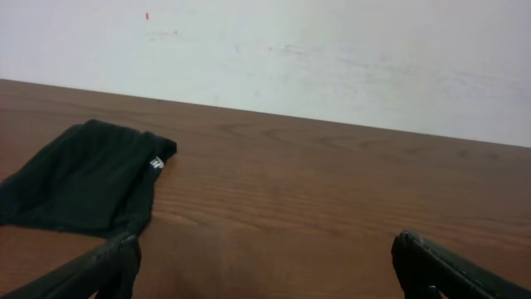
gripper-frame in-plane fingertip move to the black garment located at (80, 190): 21 cm to the left, then 10 cm down
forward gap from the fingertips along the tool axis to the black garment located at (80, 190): 18 cm
